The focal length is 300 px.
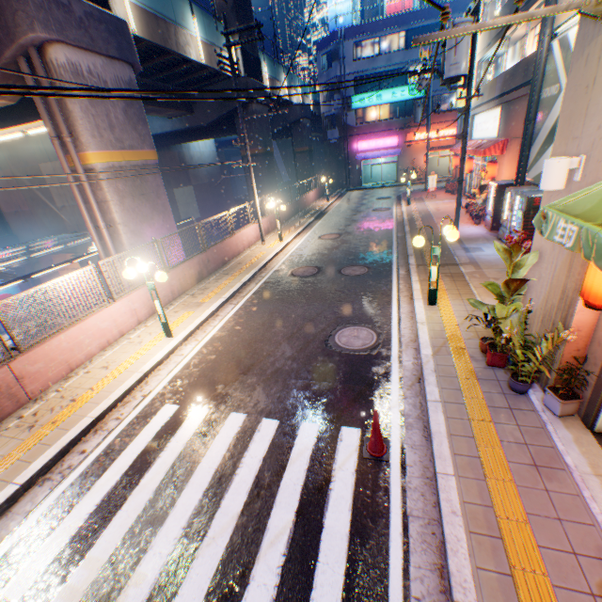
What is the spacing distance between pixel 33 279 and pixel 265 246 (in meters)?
22.7

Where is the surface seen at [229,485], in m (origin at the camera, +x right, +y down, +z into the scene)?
(-1.08, 2.81, 4.57)

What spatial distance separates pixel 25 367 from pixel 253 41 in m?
14.7

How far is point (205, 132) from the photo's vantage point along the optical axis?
2284 centimetres

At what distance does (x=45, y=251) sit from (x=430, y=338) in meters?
22.1

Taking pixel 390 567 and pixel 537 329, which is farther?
pixel 537 329

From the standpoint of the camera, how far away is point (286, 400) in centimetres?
606

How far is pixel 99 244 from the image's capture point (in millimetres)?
10891

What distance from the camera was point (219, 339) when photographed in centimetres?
855

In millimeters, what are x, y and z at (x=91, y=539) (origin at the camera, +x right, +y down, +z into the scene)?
(-2863, 3262, 4117)

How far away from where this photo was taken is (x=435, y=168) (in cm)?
3769

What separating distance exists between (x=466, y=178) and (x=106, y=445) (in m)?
26.6

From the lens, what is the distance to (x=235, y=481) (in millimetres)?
4629

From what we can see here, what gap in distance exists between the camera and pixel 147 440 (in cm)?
555

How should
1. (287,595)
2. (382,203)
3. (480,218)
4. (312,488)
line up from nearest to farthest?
(287,595), (312,488), (480,218), (382,203)

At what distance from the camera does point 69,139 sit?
932cm

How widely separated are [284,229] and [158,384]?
15.0m

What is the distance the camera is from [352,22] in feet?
102

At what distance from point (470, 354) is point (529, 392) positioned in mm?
1266

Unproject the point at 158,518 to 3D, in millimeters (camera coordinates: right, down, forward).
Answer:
(-2016, 3080, 4258)

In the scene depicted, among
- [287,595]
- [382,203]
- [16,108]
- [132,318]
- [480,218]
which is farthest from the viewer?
[382,203]

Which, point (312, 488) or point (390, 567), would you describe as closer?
point (390, 567)

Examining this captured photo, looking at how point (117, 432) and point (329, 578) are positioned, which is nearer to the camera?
point (329, 578)
